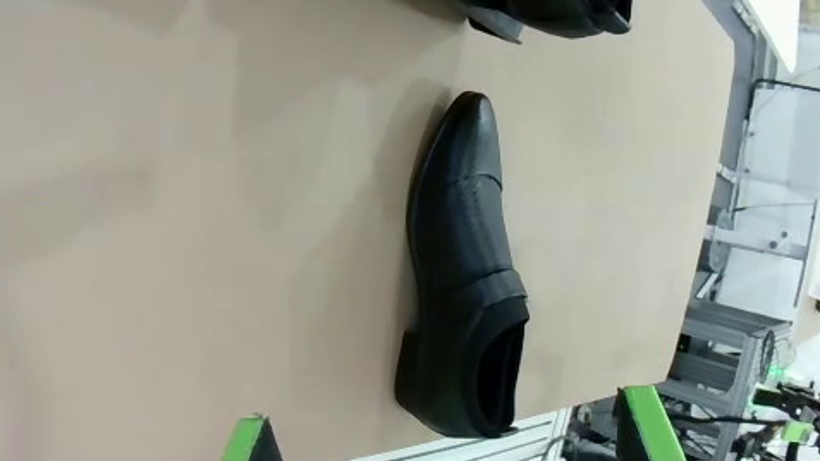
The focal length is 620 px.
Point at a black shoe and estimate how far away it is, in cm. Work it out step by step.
Position in the image: (461, 353)
Endpoints: (456, 436), (479, 94)
Span in pixels = sqrt((479 - 456)^2 + (436 - 94)^2) = 343 px
Real span: about 26.9 cm
Depth = focal length * real span / span in pixels = 620 * 26.9 / 343 = 48.6 cm
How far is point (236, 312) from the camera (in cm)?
39.2
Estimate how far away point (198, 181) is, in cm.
35.3
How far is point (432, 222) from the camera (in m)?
0.474
